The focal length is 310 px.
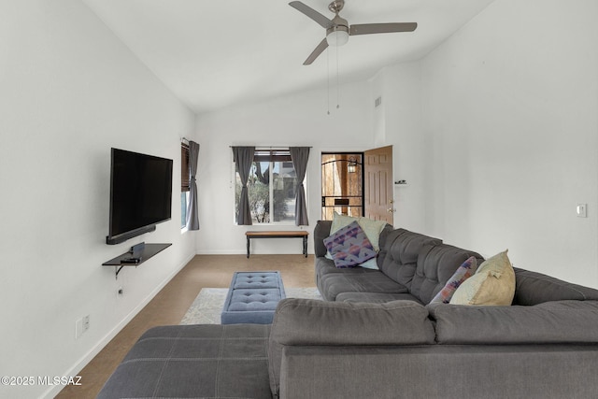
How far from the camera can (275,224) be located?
598cm

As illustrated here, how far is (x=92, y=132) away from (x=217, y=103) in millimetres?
3165

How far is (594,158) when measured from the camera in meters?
2.49

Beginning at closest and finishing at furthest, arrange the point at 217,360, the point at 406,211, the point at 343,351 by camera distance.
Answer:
1. the point at 343,351
2. the point at 217,360
3. the point at 406,211

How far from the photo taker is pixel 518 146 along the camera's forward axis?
3297mm

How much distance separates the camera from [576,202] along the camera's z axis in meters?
2.64

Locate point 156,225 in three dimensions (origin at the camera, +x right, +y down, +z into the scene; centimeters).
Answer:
(-169, 31, 369)

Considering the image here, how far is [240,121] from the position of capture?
5.83 m

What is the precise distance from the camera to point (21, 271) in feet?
5.54

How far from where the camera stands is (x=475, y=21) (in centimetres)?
383

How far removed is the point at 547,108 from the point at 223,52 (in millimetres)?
3266

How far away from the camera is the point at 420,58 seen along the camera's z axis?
5.10 metres

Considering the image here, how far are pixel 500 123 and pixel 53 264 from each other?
4339 mm

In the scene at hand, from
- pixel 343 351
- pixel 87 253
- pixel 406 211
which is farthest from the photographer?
pixel 406 211

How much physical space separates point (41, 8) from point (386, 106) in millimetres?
4560

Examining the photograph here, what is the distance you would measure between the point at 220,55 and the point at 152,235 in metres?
2.20

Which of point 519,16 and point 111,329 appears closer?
point 111,329

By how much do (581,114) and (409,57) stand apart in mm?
2894

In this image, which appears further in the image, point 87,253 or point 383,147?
point 383,147

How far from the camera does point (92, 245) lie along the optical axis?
2.40 meters

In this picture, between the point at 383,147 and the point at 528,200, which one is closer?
the point at 528,200

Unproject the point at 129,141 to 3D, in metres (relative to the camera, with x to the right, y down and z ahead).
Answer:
(-1.65, -0.56, 3.03)

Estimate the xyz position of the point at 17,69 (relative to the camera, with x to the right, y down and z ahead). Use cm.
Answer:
(-150, -69, 166)
